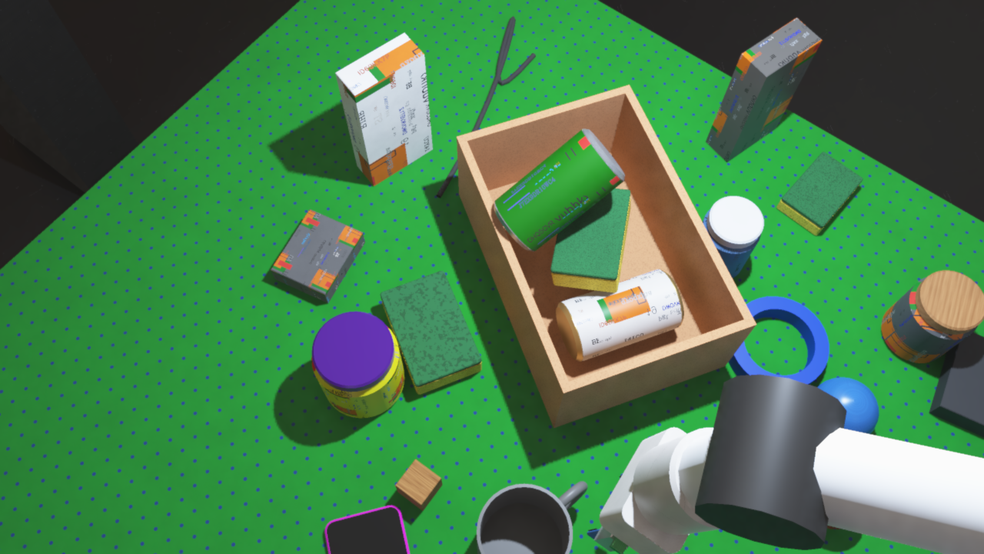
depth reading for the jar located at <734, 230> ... 92 cm
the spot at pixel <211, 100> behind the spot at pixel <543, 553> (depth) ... 23 cm
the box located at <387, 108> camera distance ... 94 cm
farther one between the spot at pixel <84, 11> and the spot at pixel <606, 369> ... the spot at pixel <84, 11>
